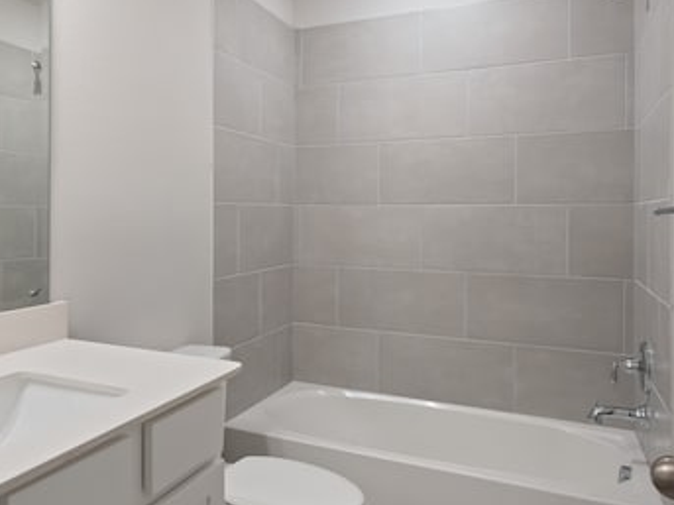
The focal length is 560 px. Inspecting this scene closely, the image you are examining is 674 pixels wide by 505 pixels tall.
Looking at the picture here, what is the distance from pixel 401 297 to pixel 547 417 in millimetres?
785

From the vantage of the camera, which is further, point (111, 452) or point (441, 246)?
point (441, 246)

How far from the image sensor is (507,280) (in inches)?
103

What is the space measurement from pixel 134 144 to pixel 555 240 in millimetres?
1795

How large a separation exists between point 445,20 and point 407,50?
20cm

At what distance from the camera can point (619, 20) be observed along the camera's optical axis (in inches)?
94.2

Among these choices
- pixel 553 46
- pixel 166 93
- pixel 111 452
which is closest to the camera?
pixel 111 452

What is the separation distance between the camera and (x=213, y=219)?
2228 millimetres

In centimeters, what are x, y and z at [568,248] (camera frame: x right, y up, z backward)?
(96, 3, -254)

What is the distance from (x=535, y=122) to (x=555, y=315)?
0.83m

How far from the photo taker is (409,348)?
109 inches

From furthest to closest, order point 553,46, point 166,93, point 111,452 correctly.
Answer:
1. point 553,46
2. point 166,93
3. point 111,452

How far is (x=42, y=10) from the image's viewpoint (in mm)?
1403

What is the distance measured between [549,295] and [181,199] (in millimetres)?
1622

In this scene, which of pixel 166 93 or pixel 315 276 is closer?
pixel 166 93

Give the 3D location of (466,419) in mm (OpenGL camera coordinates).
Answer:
(552, -728, -2624)

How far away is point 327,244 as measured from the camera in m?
2.88

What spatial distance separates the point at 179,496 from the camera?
110 centimetres

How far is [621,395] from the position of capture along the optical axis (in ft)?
8.22

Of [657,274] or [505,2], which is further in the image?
[505,2]

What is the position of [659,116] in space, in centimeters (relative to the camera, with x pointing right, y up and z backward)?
(100, 44, -191)

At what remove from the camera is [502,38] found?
8.33 feet

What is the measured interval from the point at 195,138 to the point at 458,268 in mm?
1338
